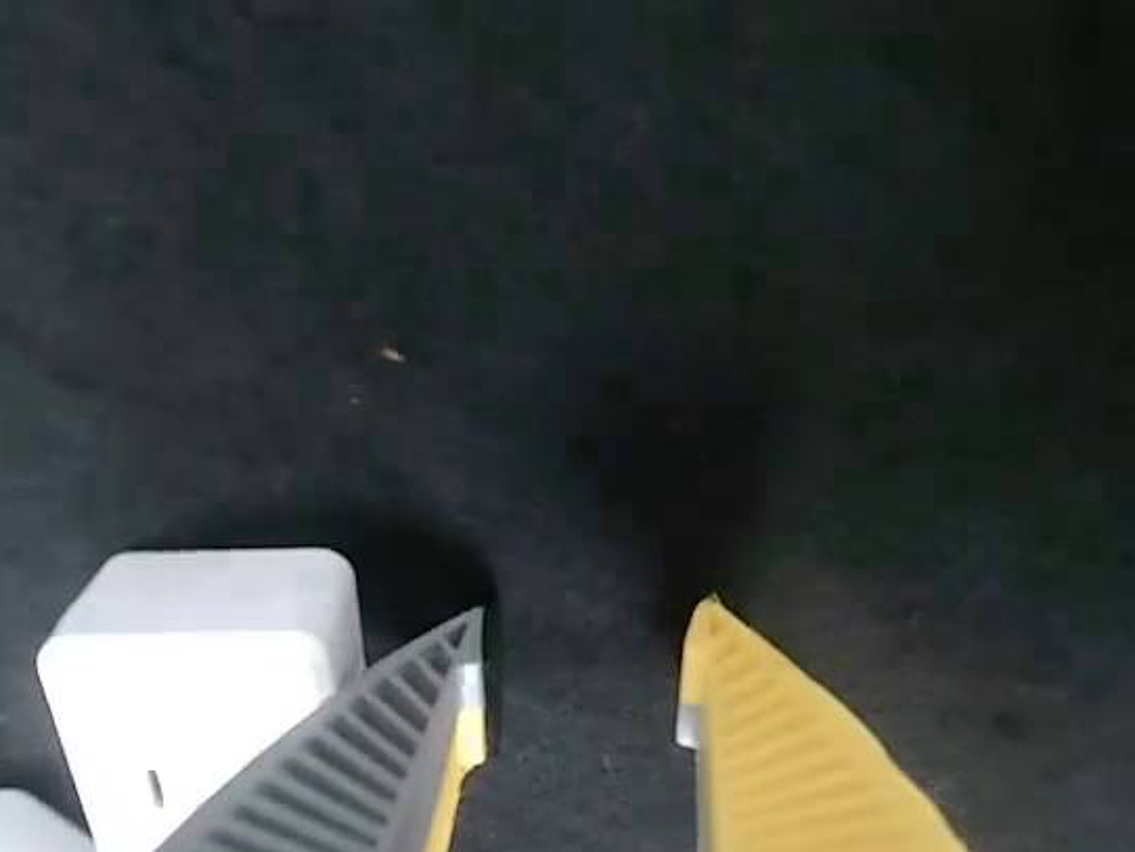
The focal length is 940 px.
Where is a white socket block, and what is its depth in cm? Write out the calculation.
Position in the image: (212, 660)
Edges: (67, 762), (309, 549)
Size in pixels = sqrt((309 - 67)^2 + (762 - 549)^2) = 322 px
Actual size: about 4.6 cm
Depth = focal length * actual size / size in pixels = 940 * 4.6 / 322 = 13.4 cm
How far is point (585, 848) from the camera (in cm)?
16.4
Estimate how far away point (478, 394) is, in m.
0.131
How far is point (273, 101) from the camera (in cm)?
11.6
